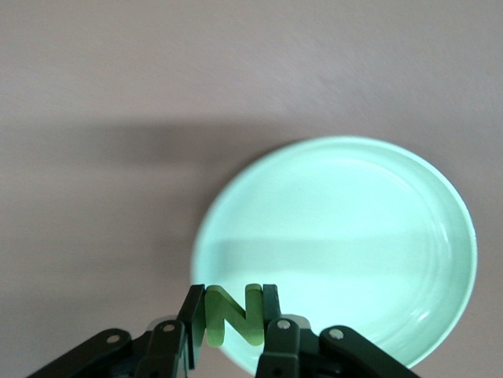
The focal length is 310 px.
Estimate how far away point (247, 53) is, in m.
0.197
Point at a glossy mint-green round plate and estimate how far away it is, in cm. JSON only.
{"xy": [360, 231], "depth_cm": 22.2}
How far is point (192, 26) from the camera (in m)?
0.193
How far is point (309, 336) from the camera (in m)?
0.116
